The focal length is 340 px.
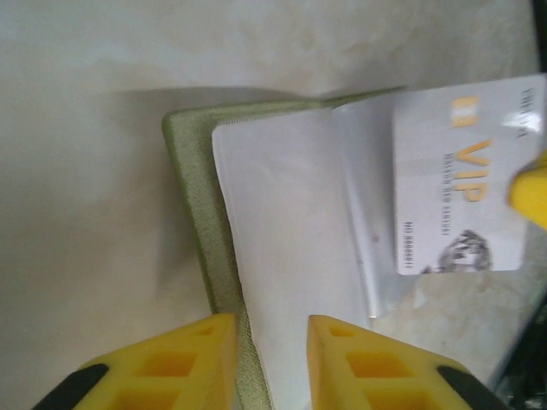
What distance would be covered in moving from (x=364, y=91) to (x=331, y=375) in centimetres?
14.2

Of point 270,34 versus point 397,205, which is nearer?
point 270,34

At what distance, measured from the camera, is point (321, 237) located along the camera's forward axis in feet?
0.411

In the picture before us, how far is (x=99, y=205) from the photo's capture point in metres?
0.090

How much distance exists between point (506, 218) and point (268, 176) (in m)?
0.109

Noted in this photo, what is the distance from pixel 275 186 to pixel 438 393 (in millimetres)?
72

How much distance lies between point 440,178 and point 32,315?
0.150 metres

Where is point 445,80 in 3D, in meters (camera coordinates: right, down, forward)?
(0.116, -0.084, 0.229)

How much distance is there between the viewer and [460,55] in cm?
24.6

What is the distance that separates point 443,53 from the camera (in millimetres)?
229

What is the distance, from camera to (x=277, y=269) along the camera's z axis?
0.111m

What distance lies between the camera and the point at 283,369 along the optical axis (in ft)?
0.368

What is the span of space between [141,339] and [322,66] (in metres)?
0.128

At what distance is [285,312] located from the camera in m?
0.113

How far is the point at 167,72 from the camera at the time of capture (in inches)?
4.10

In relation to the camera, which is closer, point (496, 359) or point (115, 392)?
point (115, 392)

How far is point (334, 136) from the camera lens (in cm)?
13.5

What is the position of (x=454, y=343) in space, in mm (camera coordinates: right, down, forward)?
(120, 92, 224)

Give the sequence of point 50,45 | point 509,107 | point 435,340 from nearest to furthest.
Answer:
point 50,45, point 509,107, point 435,340

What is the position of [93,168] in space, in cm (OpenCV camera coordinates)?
(-4.8, -1.0, 9.0)

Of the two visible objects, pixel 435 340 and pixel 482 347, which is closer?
pixel 435 340

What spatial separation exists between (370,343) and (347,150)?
87 mm

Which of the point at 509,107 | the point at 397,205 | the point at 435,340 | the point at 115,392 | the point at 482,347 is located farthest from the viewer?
the point at 482,347
